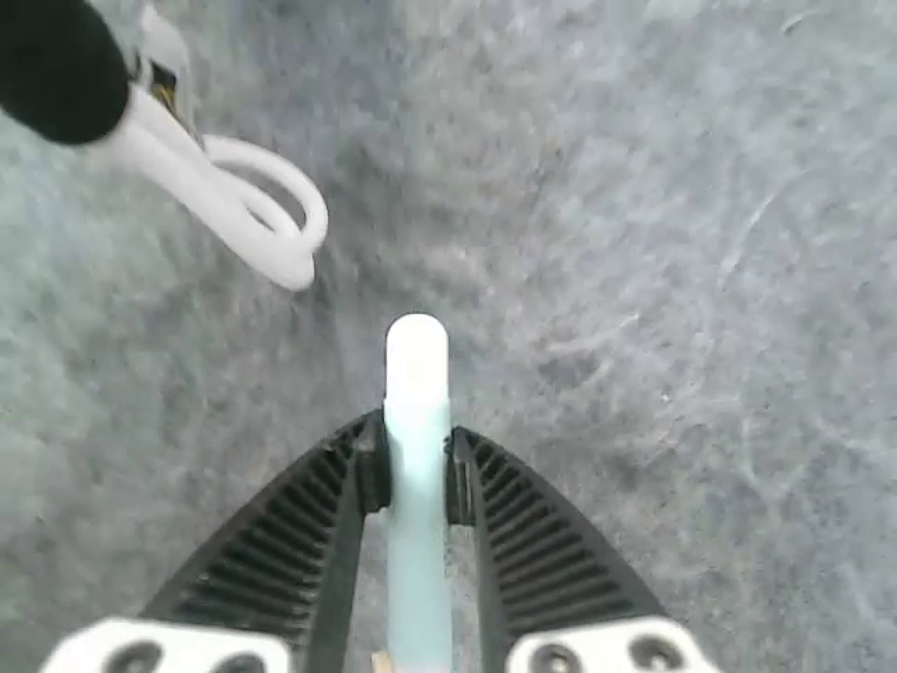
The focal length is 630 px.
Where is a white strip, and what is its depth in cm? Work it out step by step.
Position in the image: (415, 365)
Opposite edges: (391, 494), (445, 493)
Span in the image = sqrt((445 - 391)**2 + (494 - 493)**2) = 54 px
True span ~ 1.1 cm
Depth = focal length * true span / span in the image = 630 * 1.1 / 54 = 12.8 cm
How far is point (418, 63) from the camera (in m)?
0.196
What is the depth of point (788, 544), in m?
0.179
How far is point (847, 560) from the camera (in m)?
0.179
